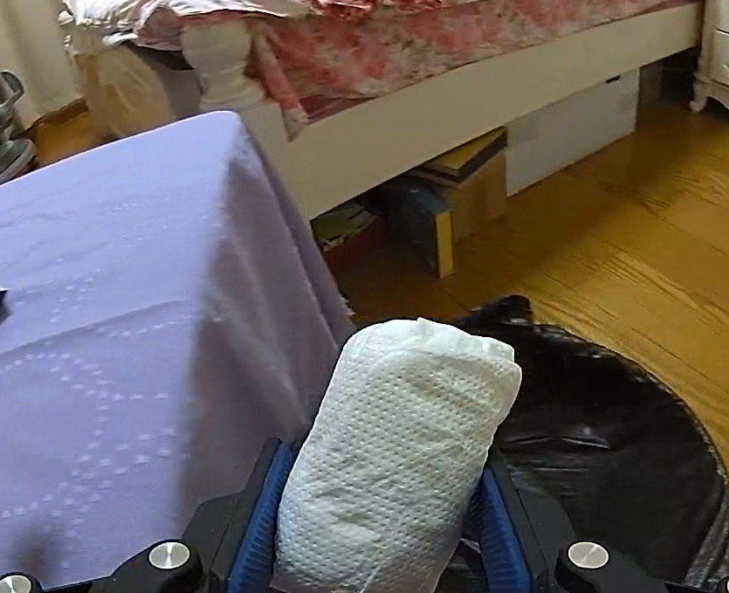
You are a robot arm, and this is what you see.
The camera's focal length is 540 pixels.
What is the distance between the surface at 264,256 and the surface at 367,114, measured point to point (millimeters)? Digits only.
586
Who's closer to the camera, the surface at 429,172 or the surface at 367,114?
surface at 367,114
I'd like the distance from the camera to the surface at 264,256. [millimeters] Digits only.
364
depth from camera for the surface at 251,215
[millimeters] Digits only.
347
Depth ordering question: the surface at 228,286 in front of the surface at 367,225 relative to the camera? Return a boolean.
true
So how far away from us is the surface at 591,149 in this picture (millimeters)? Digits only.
1396
